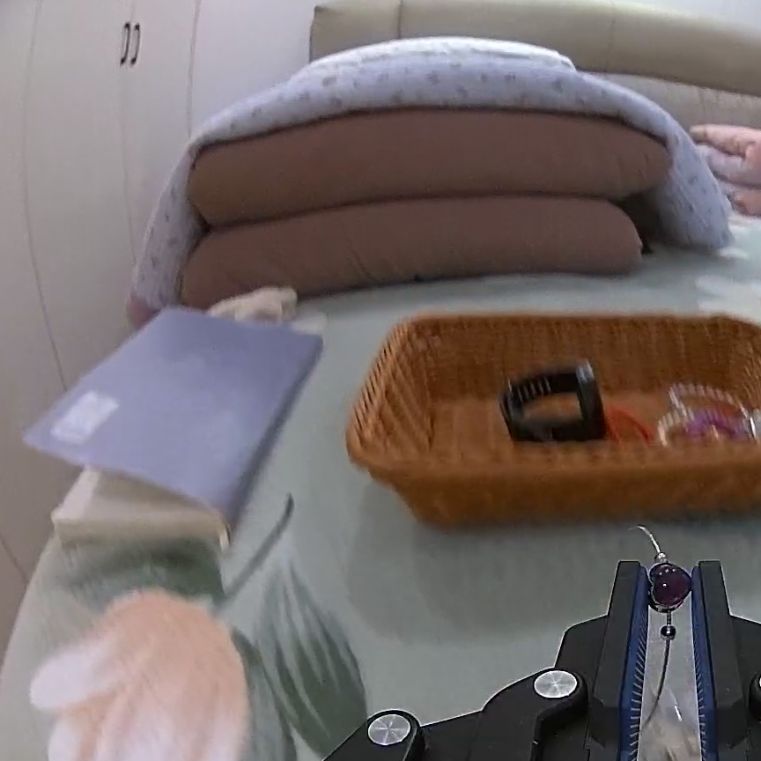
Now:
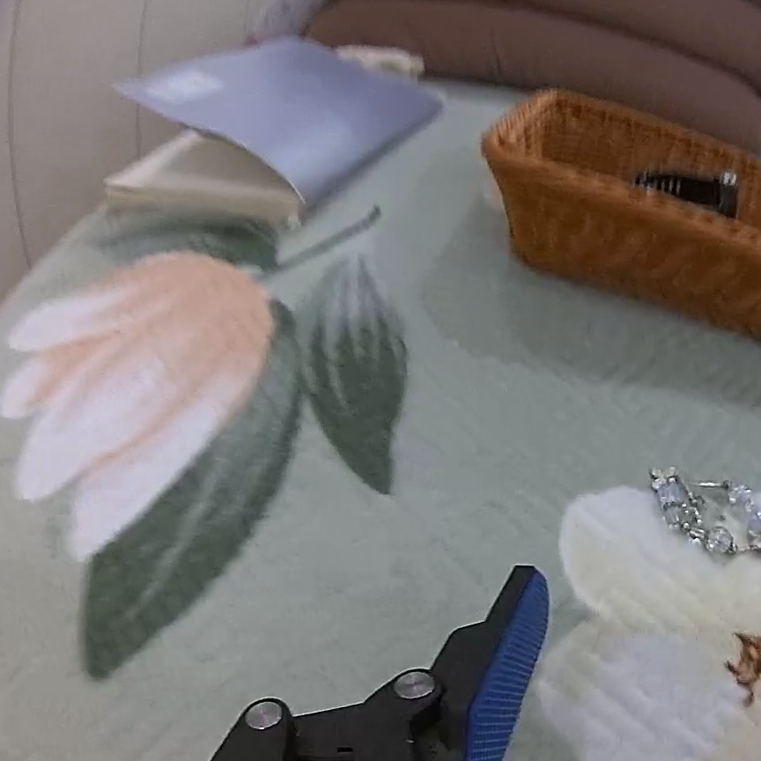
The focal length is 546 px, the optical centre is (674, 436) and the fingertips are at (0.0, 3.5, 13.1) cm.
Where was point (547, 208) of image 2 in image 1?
[425, 490]
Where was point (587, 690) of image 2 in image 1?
out of view
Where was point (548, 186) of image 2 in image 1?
[416, 479]
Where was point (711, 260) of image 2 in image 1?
[585, 488]
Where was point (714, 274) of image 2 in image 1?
[594, 494]
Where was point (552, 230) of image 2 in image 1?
[438, 502]
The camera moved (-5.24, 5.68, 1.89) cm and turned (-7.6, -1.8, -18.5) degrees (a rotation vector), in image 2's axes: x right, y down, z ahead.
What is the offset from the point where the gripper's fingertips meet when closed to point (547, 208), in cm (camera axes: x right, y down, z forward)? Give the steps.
Match in image 1: (425, 490)
Lens distortion: too large to triangulate
Estimated depth ≈ 22.4 cm
Right of the camera ≈ -5.7 cm
Down from the camera ≈ -10.2 cm
From the fingertips = (right, down, depth) − fingertips = (-5.7, -10.2, 22.4) − (0.0, 3.5, 13.1) = (-5.7, -13.7, 9.3) cm
If I closed now, would that point be between the fingertips? no
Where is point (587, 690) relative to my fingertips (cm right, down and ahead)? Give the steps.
Match in image 1: out of view, so can't triangulate
Estimated depth ≈ 13.6 cm
Right of the camera ≈ -2.3 cm
Down from the camera ≈ 6.9 cm
From the fingertips = (right, down, depth) − fingertips = (-2.3, 6.9, 13.6) − (0.0, 3.5, 13.1) = (-2.3, 3.4, 0.5) cm
If I closed now, would that point be between the fingertips? no
